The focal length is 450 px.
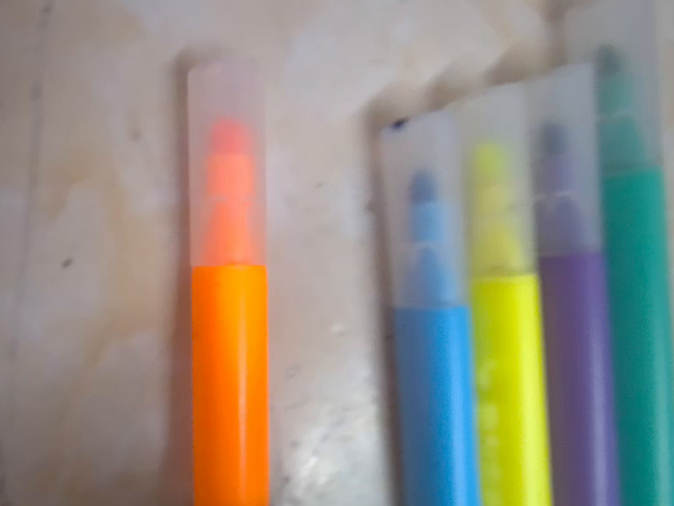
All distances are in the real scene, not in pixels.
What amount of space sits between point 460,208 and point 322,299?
33 millimetres

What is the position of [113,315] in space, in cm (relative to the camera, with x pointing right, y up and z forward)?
(-4.6, -1.2, 8.5)

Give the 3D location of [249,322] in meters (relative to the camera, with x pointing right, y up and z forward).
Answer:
(-0.017, -0.012, 0.084)

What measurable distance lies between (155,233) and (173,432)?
39 millimetres

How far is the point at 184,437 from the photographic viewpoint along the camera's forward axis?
9.0 centimetres

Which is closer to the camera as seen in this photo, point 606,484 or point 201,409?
point 201,409

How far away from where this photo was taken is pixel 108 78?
0.09 metres

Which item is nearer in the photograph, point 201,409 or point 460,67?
point 201,409

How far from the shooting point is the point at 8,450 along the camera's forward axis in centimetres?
7.7

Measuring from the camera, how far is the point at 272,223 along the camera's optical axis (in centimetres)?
9.8

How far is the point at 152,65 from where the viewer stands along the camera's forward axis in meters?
0.09

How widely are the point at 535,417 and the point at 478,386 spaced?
0.01 m

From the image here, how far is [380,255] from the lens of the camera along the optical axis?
0.11 m

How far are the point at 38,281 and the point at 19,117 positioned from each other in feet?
0.10

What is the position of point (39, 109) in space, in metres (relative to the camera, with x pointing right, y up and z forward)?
(-0.059, 0.027, 0.081)

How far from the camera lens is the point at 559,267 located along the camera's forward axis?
0.354 ft

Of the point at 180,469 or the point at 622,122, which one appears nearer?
the point at 180,469

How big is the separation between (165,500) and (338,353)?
0.156 feet

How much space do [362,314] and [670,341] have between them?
65 mm

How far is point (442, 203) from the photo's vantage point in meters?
0.10

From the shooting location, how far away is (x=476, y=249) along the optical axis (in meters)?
0.10
